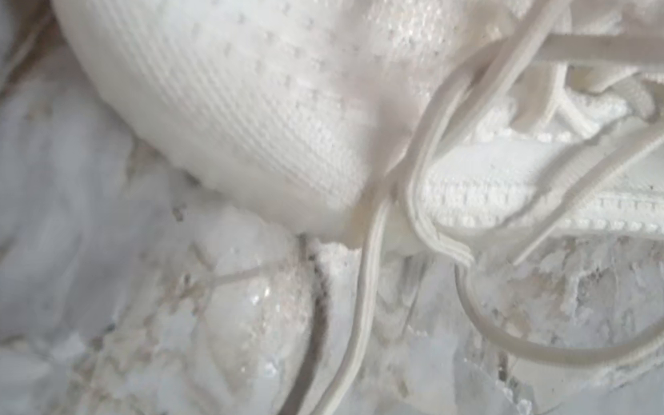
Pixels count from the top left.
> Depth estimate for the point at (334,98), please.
The distance between the camera and the point at (334,98) comes out to 4.1 in.
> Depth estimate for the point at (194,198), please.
The distance between the camera and the point at (194,198) comes out to 5.2 in.
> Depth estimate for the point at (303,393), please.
The distance between the camera and the point at (303,393) comes out to 6.2 in.
